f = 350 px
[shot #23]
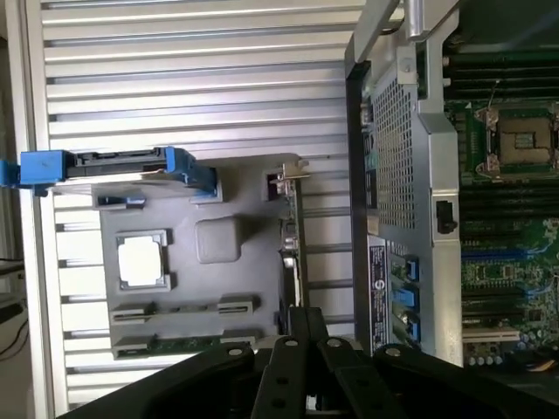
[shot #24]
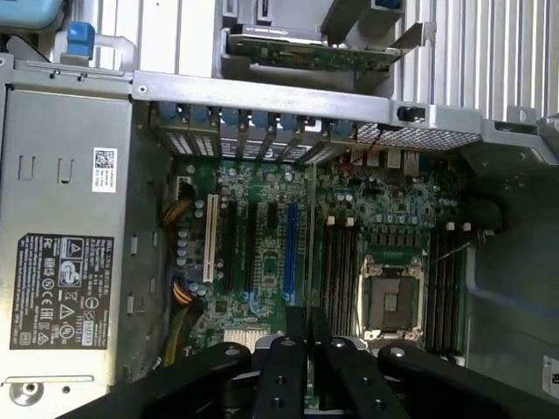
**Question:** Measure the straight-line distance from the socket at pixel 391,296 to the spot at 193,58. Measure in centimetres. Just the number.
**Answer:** 33.6

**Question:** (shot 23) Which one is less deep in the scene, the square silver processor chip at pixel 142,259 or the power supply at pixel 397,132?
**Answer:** power supply

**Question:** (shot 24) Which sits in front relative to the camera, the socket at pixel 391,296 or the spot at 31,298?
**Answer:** spot at 31,298

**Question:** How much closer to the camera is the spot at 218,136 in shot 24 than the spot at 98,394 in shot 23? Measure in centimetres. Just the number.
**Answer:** 12.1

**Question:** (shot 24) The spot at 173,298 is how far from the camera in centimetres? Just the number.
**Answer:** 32.7

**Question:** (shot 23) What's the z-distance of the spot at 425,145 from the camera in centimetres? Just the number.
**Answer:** 20.8

